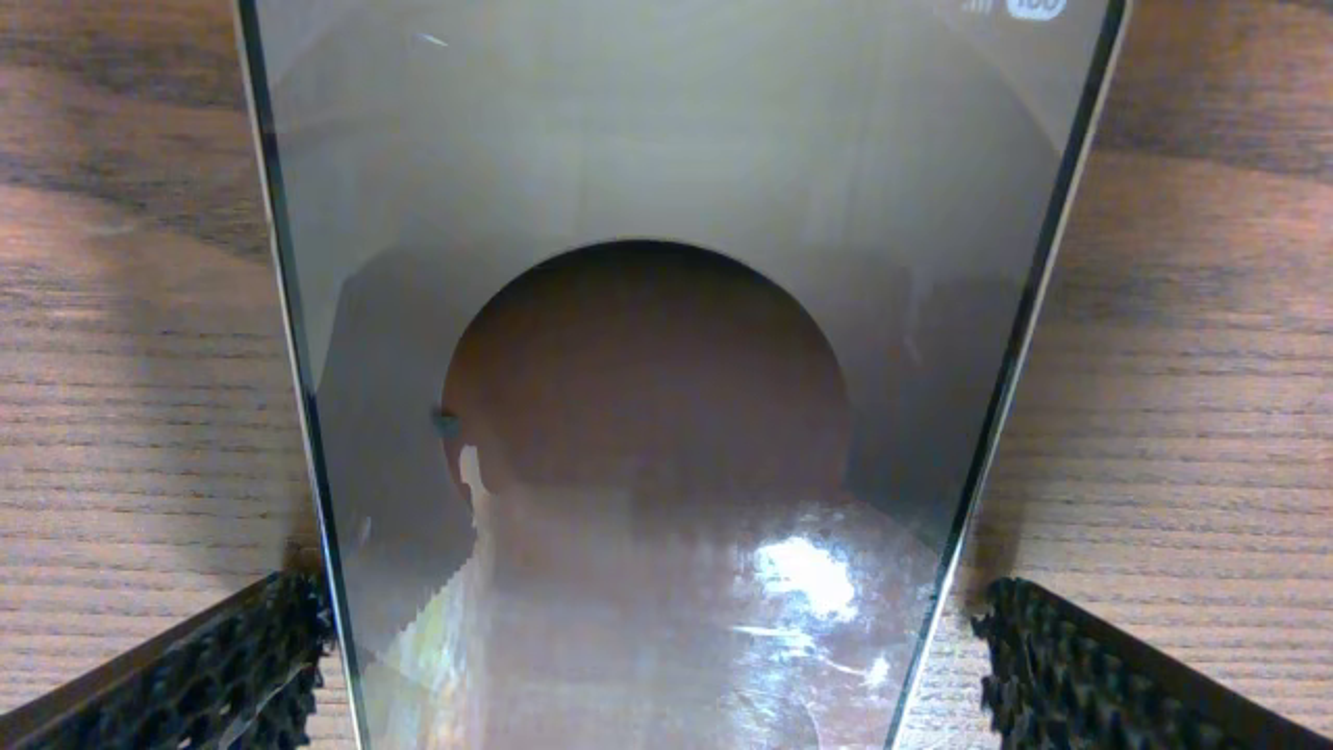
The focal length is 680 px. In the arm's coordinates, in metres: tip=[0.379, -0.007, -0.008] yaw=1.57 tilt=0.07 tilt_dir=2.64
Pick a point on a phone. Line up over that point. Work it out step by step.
Phone: at (669, 226)
Where the gripper would land: (665, 615)
Error right in the image ≈ 0.000 m
Error up in the image ≈ 0.055 m
Image right, in the arm's axes = (cos(yaw), sin(yaw)) = (cos(1.57), sin(1.57)) = (0.001, 1.000)
Image up, in the arm's axes = (-sin(yaw), cos(yaw)) = (-1.000, 0.001)
Move = error right * image right + error up * image up = 0.000 * (0.001, 1.000) + 0.055 * (-1.000, 0.001) = (-0.055, 0.000) m
Goal = tip + move = (0.379, -0.007) + (-0.055, 0.000) = (0.324, -0.007) m
Length of the move = sqrt((-0.055)^2 + 0.000^2) = 0.055 m
Lined up before moving (within 0.02 m)? 0.055 >= 0.02, so no
